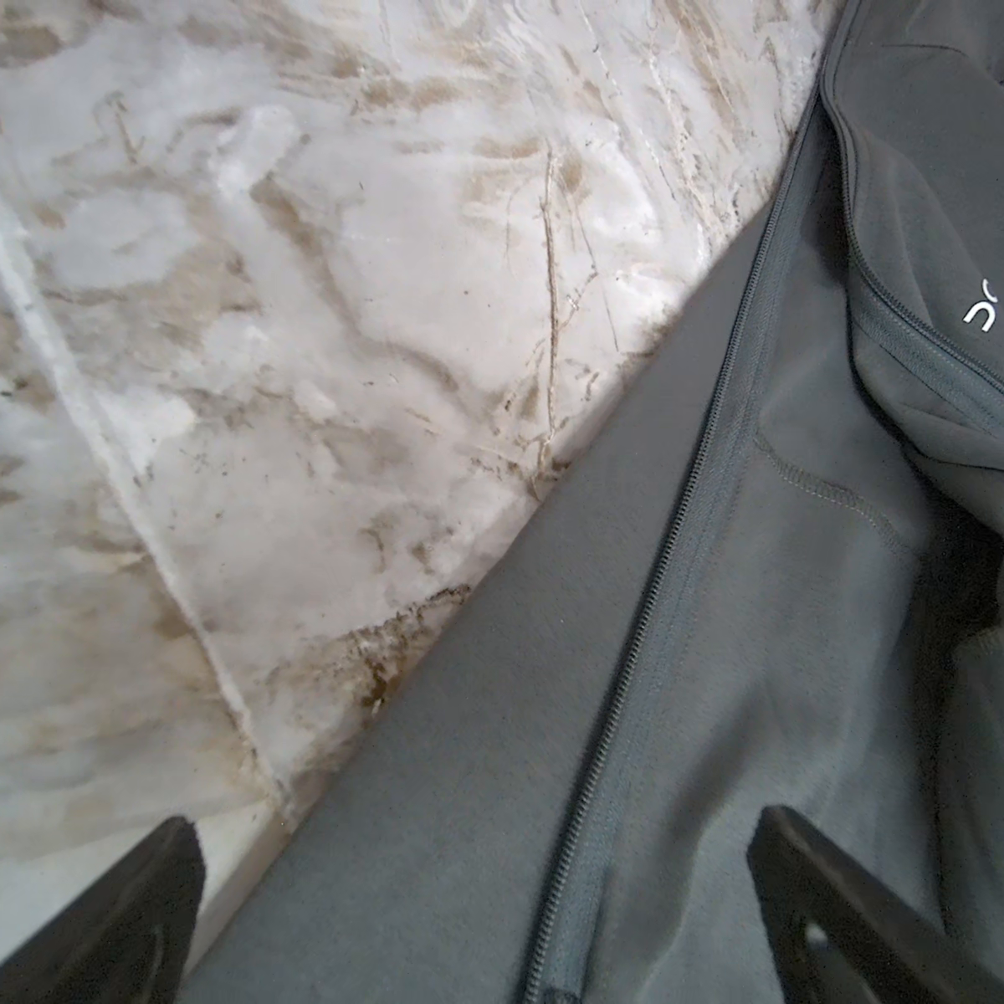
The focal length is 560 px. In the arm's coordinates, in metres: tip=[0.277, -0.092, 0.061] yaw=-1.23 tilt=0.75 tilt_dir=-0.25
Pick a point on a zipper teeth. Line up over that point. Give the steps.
Zipper teeth: at (733, 346)
Spot straight below the gripper: (375, 781)
Error right in the image ~ 0.132 m
Error up in the image ~ 0.129 m
Image right, in the arm's axes = (cos(yaw), sin(yaw)) = (cos(-1.23), sin(-1.23)) = (0.334, -0.942)
Image up, in the arm's axes = (-sin(yaw), cos(yaw)) = (0.942, 0.334)
Move = error right * image right + error up * image up = 0.132 * (0.334, -0.942) + 0.129 * (0.942, 0.334) = (0.166, -0.081) m
Goal = tip + move = (0.277, -0.092) + (0.166, -0.081) = (0.443, -0.173) m
Length of the move = sqrt(0.166**2 + (-0.081)**2) = 0.185 m
Lined up to begin with (within 0.02 m)? 0.185 >= 0.02, so no
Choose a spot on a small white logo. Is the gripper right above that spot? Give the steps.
Small white logo: at (984, 304)
Spot straight below the gripper: (375, 781)
Error right in the image ~ 0.254 m
Error up in the image ~ 0.159 m
Image right, in the arm's axes = (cos(yaw), sin(yaw)) = (cos(-1.23), sin(-1.23)) = (0.334, -0.942)
Image up, in the arm's axes = (-sin(yaw), cos(yaw)) = (0.942, 0.334)
Move = error right * image right + error up * image up = 0.254 * (0.334, -0.942) + 0.159 * (0.942, 0.334) = (0.235, -0.186) m
Goal = tip + move = (0.277, -0.092) + (0.235, -0.186) = (0.512, -0.278) m
Length of the move = sqrt(0.235**2 + (-0.186)**2) = 0.300 m
Lined up (within 0.02 m)? 0.300 >= 0.02, so no
